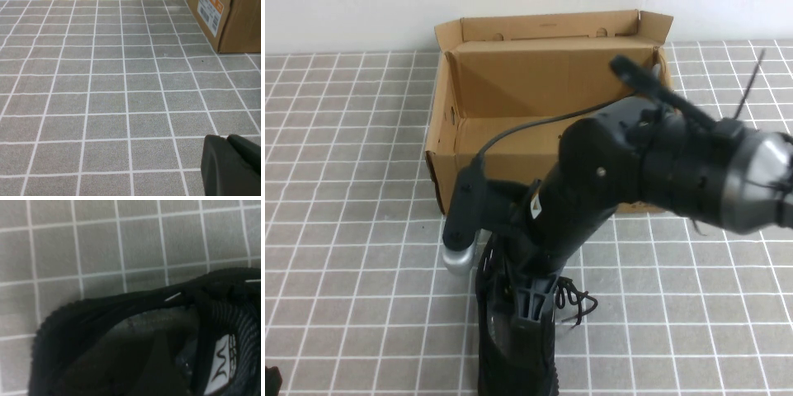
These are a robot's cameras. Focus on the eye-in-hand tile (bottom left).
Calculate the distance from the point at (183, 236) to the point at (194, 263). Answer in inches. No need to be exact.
It's about 1 in.
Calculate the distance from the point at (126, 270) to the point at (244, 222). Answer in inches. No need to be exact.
It's about 5 in.
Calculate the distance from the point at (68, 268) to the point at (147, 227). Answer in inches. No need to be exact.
It's about 3 in.
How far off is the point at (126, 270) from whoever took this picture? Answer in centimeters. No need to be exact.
I'd estimate 23 cm.
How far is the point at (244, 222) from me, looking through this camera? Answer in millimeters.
Looks like 239 mm.
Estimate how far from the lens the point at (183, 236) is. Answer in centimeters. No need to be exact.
Around 23 cm.
